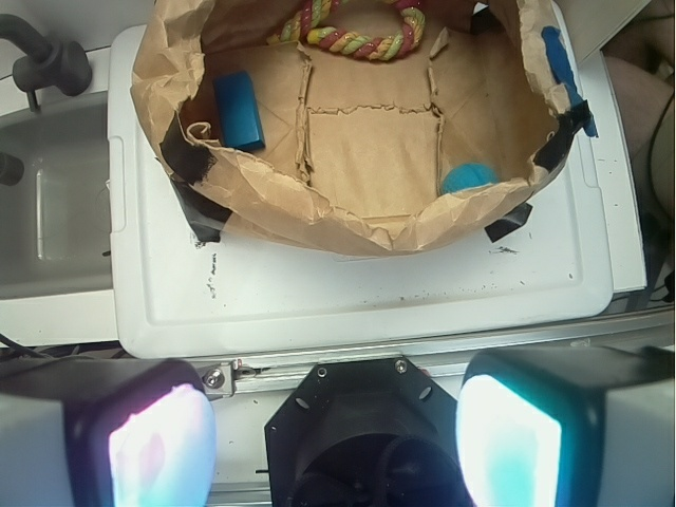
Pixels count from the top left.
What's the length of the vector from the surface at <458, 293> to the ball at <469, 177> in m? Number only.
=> 0.091
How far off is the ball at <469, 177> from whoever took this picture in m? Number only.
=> 0.242
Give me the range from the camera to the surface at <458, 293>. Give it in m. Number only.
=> 0.275
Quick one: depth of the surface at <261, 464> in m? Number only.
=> 0.270
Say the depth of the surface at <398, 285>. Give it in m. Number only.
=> 0.277
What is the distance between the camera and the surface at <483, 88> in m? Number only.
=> 0.285
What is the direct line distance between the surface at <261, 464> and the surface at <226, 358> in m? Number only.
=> 0.088
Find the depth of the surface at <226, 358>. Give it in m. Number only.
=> 0.278
